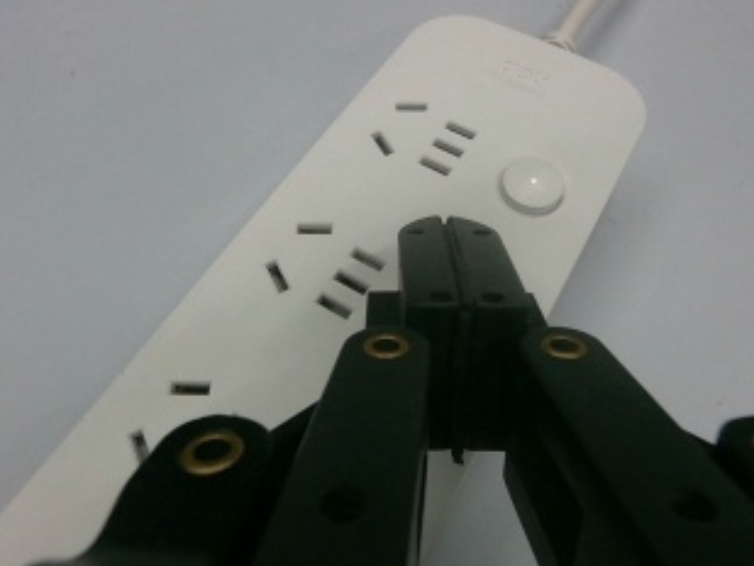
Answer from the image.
If the strip were pushed directly away from the round button located at (530, 186), would it move to the left or right in the image?
left

Which way could the strip slide in the image and risk hitting the round button located at (530, 186), left or right?
right

If the screen darkens row by row starting at the top, which of the strip or the round button located at (530, 186) goes dark first?
the round button

